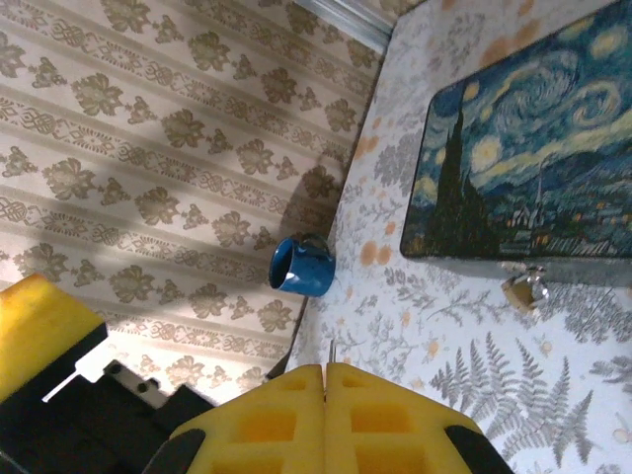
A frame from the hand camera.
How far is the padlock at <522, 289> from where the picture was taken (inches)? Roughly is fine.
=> Its depth is about 12 in.
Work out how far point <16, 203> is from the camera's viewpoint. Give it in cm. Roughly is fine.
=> About 58 cm.
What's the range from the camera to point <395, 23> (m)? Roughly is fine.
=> It's about 0.74 m away.
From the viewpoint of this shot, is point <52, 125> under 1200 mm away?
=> Yes
